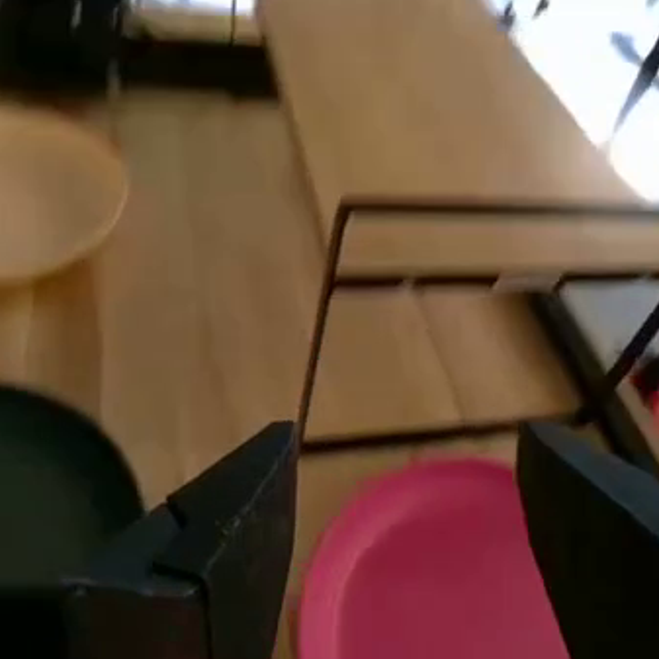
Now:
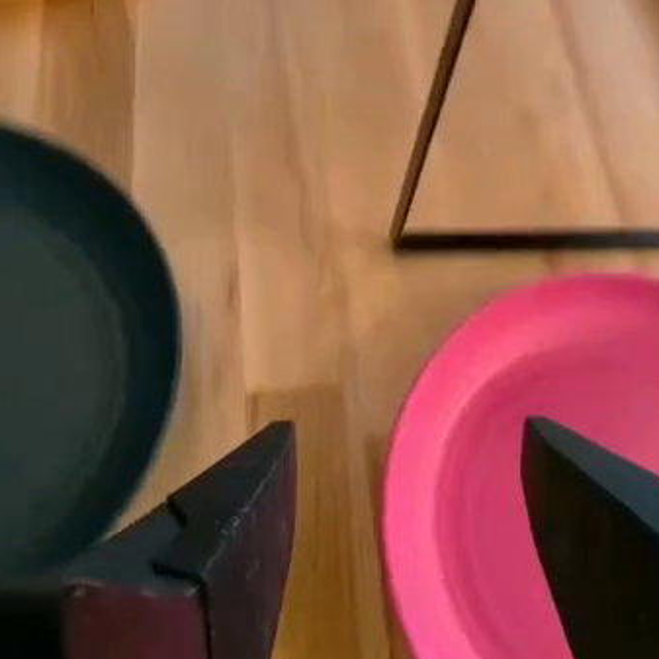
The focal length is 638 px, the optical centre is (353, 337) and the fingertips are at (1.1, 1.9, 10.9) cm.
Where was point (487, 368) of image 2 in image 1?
[370, 535]
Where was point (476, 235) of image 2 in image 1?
[358, 437]
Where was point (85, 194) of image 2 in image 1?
[73, 434]
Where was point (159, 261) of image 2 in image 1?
[130, 478]
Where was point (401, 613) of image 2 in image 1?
out of view
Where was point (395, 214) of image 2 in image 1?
[297, 425]
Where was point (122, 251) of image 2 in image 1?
[101, 474]
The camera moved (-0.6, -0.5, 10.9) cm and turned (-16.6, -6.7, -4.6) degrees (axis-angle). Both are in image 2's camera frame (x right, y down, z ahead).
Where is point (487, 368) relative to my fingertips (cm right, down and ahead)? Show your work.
Match in image 1: (370, 535)
Lens distortion: small
With the camera's turn undone = (370, 535) rotated by (16.6, 6.7, 4.6) degrees = (435, 349)
Parallax in x = 435 - 487 = -52 px
Pixels from centre = 435 - 353 = 82 px
Depth = (focal length * move right - pixels from centre * move ahead) / parallax = (638 * (-0.6) - 82 * 10.9) / (-52) = (-382.8 - 893.8) / (-52) = -1276.6 / (-52) = 24.5 cm
Right of the camera = (x - centre x) * depth / focal length = (487 - 353) * 24.5 / 638 = 5.1 cm
Down from the camera = (y - centre y) * depth / focal length = (368 - 337) * 24.5 / 638 = 1.2 cm
From the fingertips = (right, down, depth) - fingertips = (5.1, 1.2, 24.5) - (1.1, 1.9, 10.9) = (4.0, -0.7, 13.6) cm
If I closed now, would that point be between the fingertips? no
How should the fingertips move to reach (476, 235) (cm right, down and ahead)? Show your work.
Match in image 1: (358, 437)
Lens distortion: small
With the camera's turn undone = (358, 437) rotated by (16.6, 6.7, 4.6) degrees = (433, 254)
Parallax in x = 433 - 476 = -43 px
Pixels from centre = 433 - 353 = 80 px
Depth = (focal length * move right - pixels from centre * move ahead) / parallax = (638 * (-0.6) - 80 * 10.9) / (-43) = (-382.8 - 872) / (-43) = -1254.8 / (-43) = 29.2 cm
Right of the camera = (x - centre x) * depth / focal length = (476 - 353) * 29.2 / 638 = 5.6 cm
Down from the camera = (y - centre y) * depth / focal length = (235 - 337) * 29.2 / 638 = -4.7 cm
From the fingertips = (right, down, depth) - fingertips = (5.6, -4.7, 29.2) - (1.1, 1.9, 10.9) = (4.5, -6.6, 18.3) cm
If I closed now, would that point be between the fingertips? no
